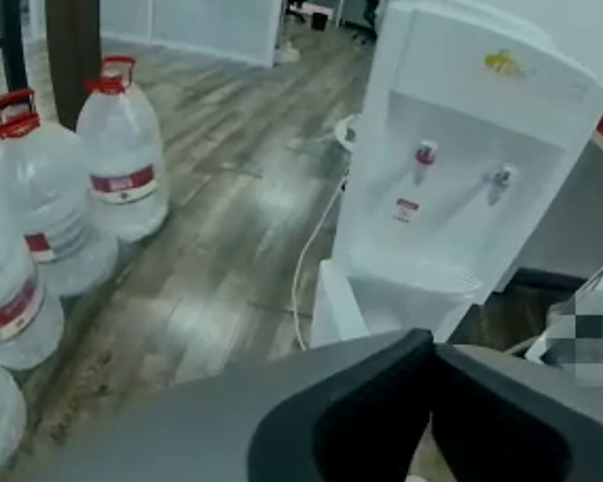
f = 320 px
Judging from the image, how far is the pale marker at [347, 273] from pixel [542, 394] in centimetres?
No pale marker in view, so I can't say.
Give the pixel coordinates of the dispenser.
[460, 159]
